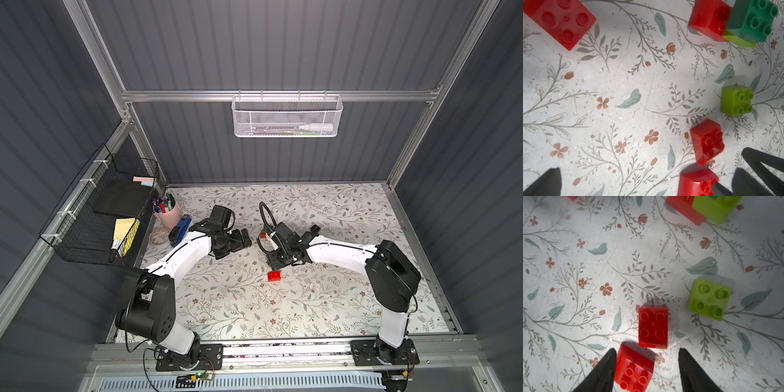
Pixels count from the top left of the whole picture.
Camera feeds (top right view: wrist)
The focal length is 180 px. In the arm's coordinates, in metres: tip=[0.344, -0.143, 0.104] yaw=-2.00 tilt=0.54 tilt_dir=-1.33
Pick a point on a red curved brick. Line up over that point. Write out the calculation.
Red curved brick: at (709, 18)
Spot straight below the gripper: (606, 119)
Gap right in the picture: about 0.103 m
Gap up in the picture: about 0.092 m
Picture right, in the arm's axes = (cos(yaw), sin(yaw)) = (cos(-2.00), sin(-2.00)) = (-0.416, -0.909)
Picture up, in the arm's axes = (-sin(yaw), cos(yaw)) = (0.909, -0.416)
Move = gap right * picture right + gap up * picture up = 0.103 * (-0.416, -0.909) + 0.092 * (0.909, -0.416) = (0.041, -0.132) m
Target = tip + move = (0.344, -0.143) + (0.041, -0.132) = (0.385, -0.275) m
Length of the move = sqrt(0.041^2 + (-0.132)^2) = 0.138 m
Already lined up (within 0.02 m)? 0.138 >= 0.02, so no
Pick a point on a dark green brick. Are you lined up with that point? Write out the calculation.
Dark green brick: at (751, 15)
Spot straight below the gripper: (606, 119)
Gap right in the picture: about 0.114 m
Gap up in the picture: about 0.090 m
Picture right, in the arm's axes = (cos(yaw), sin(yaw)) = (cos(-2.00), sin(-2.00)) = (-0.416, -0.909)
Picture up, in the arm's axes = (-sin(yaw), cos(yaw)) = (0.909, -0.416)
Move = gap right * picture right + gap up * picture up = 0.114 * (-0.416, -0.909) + 0.090 * (0.909, -0.416) = (0.034, -0.141) m
Target = tip + move = (0.344, -0.143) + (0.034, -0.141) = (0.378, -0.284) m
Length of the move = sqrt(0.034^2 + (-0.141)^2) = 0.145 m
Lined up (within 0.02 m)? 0.145 >= 0.02, so no
